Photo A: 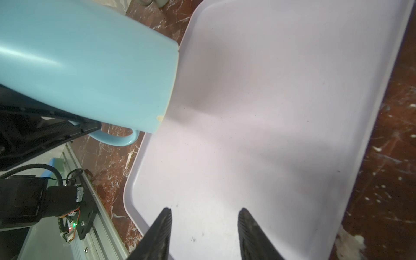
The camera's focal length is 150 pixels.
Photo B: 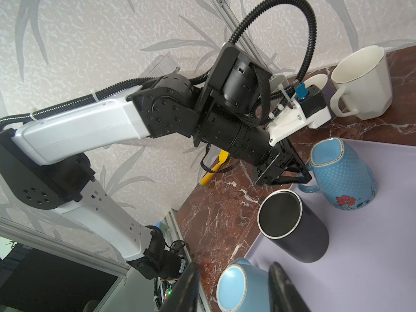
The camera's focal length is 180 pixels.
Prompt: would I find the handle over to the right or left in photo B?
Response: right

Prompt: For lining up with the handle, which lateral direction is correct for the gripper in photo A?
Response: left

